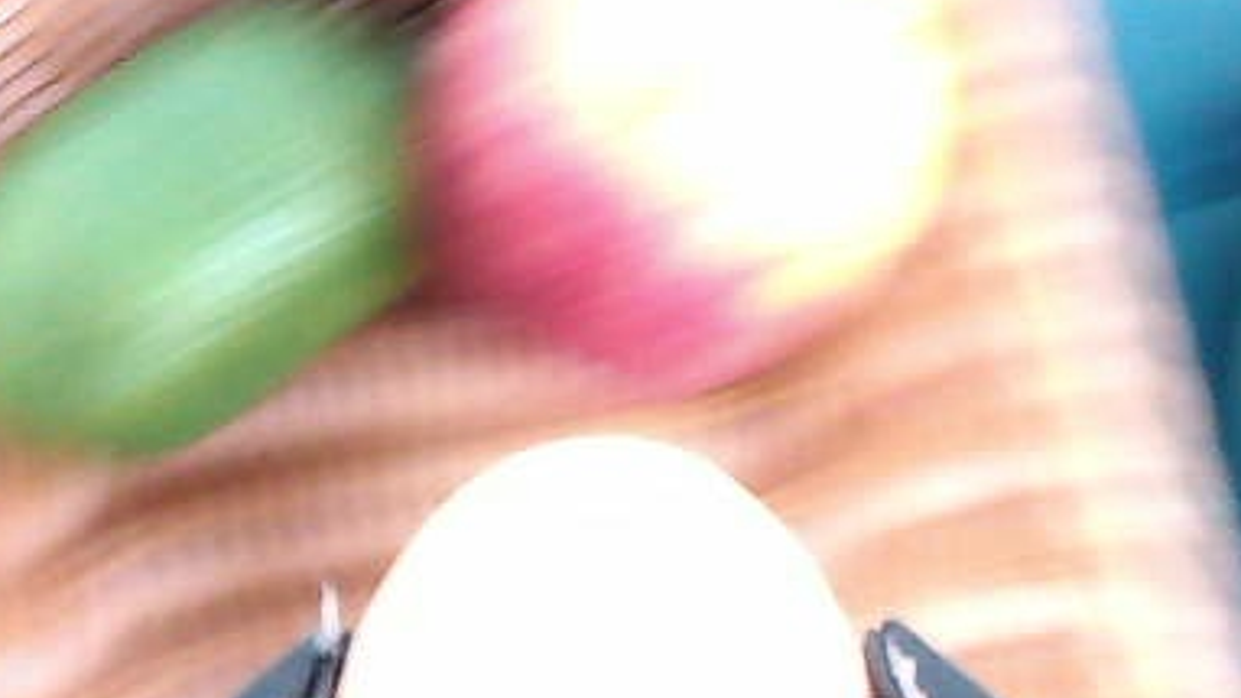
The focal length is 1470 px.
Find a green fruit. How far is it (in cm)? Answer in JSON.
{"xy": [199, 222], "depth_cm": 21.5}
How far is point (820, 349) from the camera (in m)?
0.260
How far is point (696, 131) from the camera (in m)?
0.210
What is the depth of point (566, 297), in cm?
21.1
